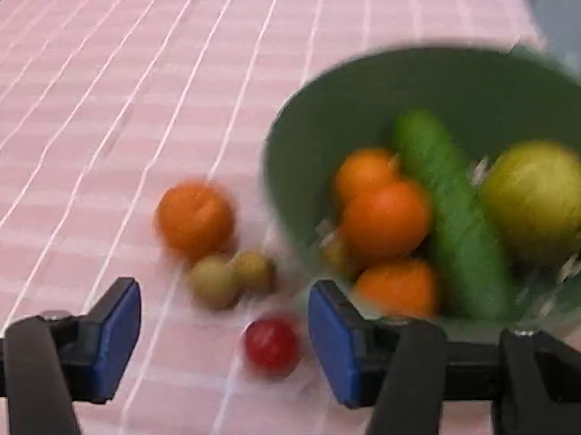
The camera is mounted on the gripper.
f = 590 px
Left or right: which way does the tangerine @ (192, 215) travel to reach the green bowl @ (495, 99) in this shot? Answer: right
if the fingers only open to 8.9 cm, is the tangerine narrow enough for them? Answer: Yes
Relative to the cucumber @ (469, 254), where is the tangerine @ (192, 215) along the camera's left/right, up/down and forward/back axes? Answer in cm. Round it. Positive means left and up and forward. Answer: [13, 1, 7]
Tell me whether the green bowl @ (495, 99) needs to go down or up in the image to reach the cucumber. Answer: down
